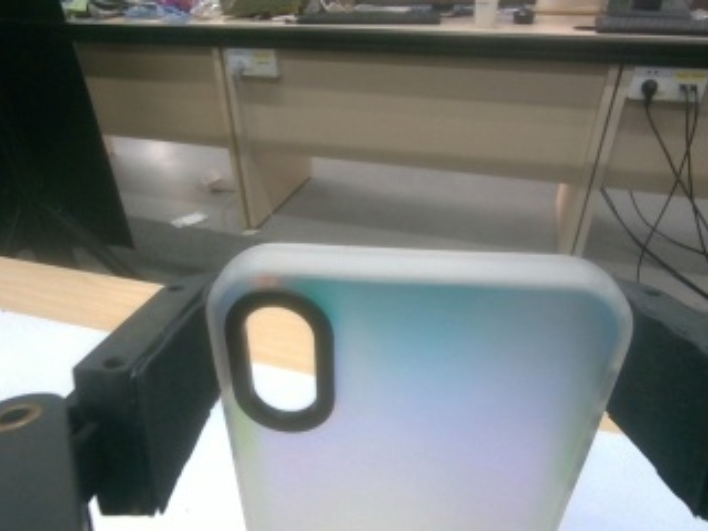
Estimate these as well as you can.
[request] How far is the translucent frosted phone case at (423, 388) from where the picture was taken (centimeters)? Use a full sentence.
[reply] The z-distance from the camera to the translucent frosted phone case at (423, 388) is 8.1 centimeters.
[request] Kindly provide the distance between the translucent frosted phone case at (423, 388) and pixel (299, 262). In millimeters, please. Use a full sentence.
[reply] A straight line from the translucent frosted phone case at (423, 388) to pixel (299, 262) would be 30 millimeters long.
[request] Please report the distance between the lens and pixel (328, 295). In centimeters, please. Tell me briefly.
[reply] Pixel (328, 295) sits 7.5 centimeters from the camera.
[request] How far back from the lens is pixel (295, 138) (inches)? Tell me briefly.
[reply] The range from the camera to pixel (295, 138) is 67.2 inches.
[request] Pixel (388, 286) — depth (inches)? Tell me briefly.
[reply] The z-distance from the camera to pixel (388, 286) is 2.9 inches.
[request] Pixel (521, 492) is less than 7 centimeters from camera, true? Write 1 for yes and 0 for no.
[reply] 0
